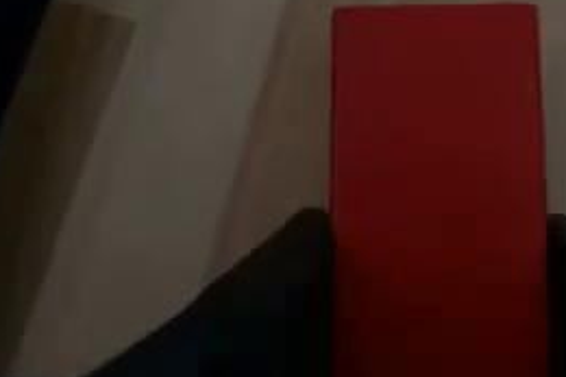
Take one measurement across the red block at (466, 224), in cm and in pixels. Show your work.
Physical size ≈ 2.8 cm
Opposite edges: (331, 224), (547, 224)
Apparent size = 547 − 331 = 216 px
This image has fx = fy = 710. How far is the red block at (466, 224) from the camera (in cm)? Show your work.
Depth = focal length × physical size ÷ apparent size = 710 × 2.8 ÷ 216 = 9.2 cm
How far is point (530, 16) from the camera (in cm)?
9.7
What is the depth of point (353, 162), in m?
0.095
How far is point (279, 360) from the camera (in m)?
0.070
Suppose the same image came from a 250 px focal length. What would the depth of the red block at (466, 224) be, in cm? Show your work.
Depth = focal length × physical size ÷ apparent size = 250 × 2.8 ÷ 216 = 3.2 cm
